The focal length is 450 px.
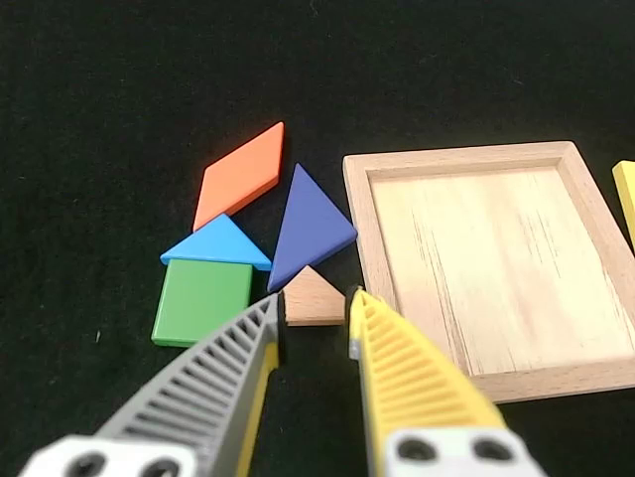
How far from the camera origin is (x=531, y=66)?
0.260 meters

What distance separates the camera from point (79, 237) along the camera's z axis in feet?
0.638

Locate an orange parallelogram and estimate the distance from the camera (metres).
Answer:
(239,172), 0.209 metres

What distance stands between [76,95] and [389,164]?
162mm

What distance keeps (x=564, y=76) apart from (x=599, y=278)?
0.126 meters

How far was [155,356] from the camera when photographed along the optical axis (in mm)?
173

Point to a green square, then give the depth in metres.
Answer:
(203, 300), 0.178 metres

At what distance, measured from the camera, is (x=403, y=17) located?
0.274 m

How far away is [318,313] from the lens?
0.598 ft

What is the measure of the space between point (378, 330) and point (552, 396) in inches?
4.11

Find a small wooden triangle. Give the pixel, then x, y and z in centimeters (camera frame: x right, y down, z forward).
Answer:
(311, 296), at (0.2, 2.6, 18.6)

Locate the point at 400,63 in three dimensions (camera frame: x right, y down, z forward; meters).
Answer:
(0.053, -0.095, 0.255)

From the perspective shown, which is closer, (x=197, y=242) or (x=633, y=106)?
(x=197, y=242)

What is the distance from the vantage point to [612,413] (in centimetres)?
17.2

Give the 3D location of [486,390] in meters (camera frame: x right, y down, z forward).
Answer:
(0.069, 0.060, 0.173)

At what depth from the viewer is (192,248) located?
187 millimetres

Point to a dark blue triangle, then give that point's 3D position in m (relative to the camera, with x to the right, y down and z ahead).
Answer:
[307, 226], at (0.000, -0.003, 0.201)

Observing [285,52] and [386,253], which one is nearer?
[386,253]

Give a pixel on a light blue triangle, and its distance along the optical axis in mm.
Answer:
(217, 246), 189 mm

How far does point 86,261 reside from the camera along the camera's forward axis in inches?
7.45

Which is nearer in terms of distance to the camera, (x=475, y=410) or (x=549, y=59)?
(x=475, y=410)

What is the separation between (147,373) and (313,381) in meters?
0.062
